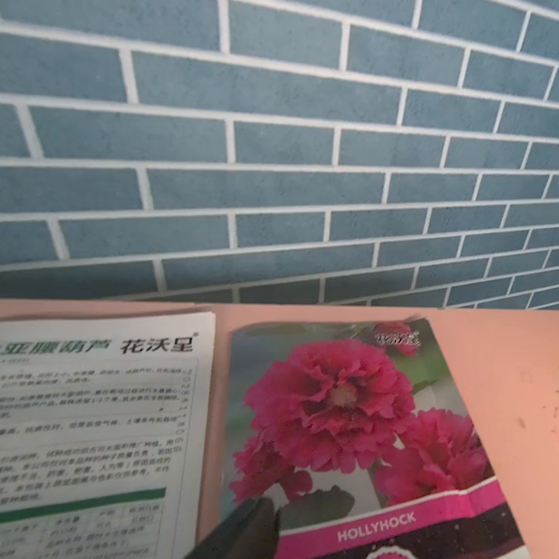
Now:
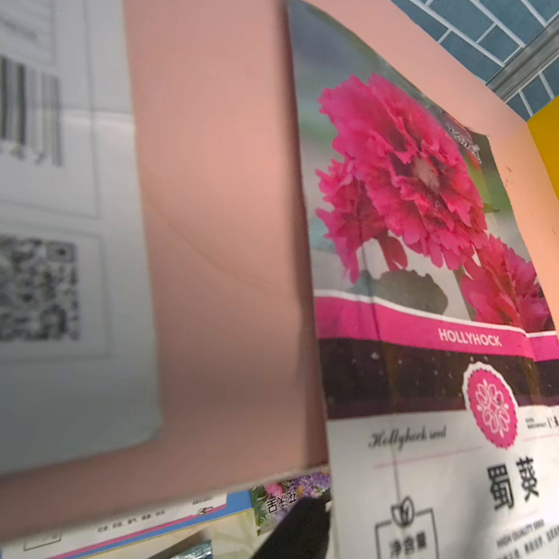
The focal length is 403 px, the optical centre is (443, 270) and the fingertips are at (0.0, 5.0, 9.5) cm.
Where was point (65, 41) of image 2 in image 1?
[163, 541]
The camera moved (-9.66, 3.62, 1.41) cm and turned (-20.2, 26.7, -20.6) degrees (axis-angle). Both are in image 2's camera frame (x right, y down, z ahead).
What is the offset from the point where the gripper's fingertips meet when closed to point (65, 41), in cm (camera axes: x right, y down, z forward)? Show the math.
In image 1: (163, 541)
Lens distortion: small
Corrected for the turn = (163, 541) rotated by (20.2, -26.7, 20.6) degrees = (-306, 275)
Disparity in x = -306 - 65 = -371 px
Pixels from centre = -306 - 443 = -749 px
Depth = (focal length · move right - pixels from centre · move ahead) / disparity = (403 · (-9.66) - (-749) · 1.41) / (-371) = (-3892.98 - (-1056.09)) / (-371) = -2836.89 / (-371) = 7.6 cm
Right of the camera ≈ -7.1 cm
Down from the camera ≈ -4.1 cm
Offset = (right, down, depth) - fingertips = (-7.1, -4.1, 7.6) - (0.0, 5.0, 9.5) = (-7.1, -9.1, -1.9) cm
Between the fingers? no
